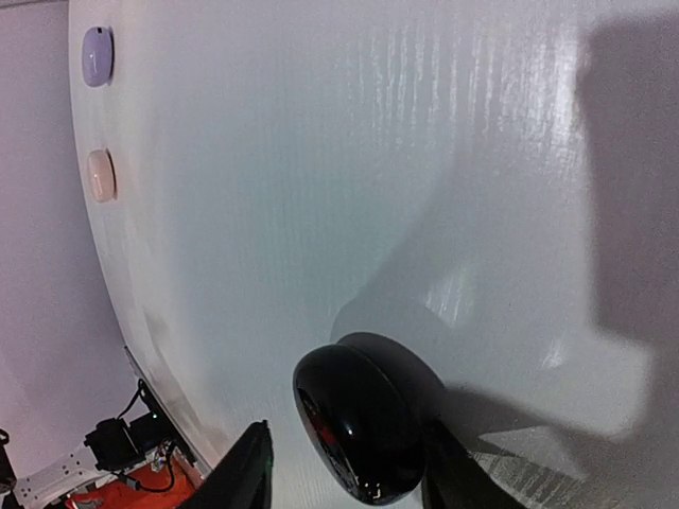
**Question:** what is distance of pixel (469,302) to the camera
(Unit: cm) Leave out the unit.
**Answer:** 7.7

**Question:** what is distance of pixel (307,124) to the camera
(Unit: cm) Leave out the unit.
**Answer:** 9.6

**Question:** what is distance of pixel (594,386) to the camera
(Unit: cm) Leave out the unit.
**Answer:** 6.0

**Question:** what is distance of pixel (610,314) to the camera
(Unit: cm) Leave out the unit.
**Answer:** 5.5

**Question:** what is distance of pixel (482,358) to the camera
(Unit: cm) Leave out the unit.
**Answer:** 7.9

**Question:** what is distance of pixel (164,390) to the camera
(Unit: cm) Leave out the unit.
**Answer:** 43.9

